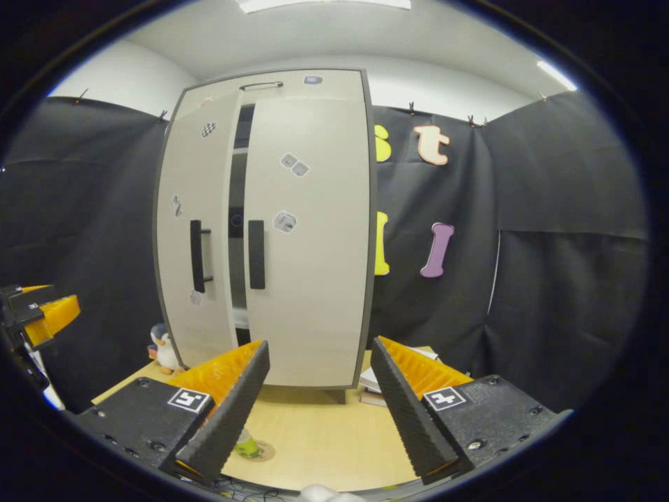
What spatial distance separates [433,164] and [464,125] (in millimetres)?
396

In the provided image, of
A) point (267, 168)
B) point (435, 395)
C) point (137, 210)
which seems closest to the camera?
point (435, 395)

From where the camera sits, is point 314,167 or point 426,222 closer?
point 314,167

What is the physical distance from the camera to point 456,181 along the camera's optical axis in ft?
2.96

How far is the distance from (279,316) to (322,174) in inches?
12.55

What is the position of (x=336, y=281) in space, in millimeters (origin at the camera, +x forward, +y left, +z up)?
(418, -4, -65)

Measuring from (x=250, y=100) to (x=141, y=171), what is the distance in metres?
0.83

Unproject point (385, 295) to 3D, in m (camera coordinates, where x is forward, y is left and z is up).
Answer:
(0.990, -0.236, -0.233)

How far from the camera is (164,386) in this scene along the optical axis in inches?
2.17

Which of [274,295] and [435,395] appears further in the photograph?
[274,295]

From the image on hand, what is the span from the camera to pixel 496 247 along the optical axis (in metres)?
0.91

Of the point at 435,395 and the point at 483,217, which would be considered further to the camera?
the point at 483,217

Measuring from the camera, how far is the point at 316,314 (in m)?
0.42

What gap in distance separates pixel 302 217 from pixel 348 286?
0.17 metres

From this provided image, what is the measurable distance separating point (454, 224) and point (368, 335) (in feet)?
2.40

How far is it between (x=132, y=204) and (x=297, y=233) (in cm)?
99.1

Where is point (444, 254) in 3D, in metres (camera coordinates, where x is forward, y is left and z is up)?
(0.959, -0.522, -0.014)

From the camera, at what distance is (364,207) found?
1.351ft

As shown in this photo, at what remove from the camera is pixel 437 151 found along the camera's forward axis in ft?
2.96

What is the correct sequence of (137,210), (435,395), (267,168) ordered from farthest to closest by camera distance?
(137,210)
(267,168)
(435,395)

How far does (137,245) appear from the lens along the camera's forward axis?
29.87 inches

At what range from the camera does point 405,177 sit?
0.94 metres

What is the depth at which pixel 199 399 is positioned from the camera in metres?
0.06
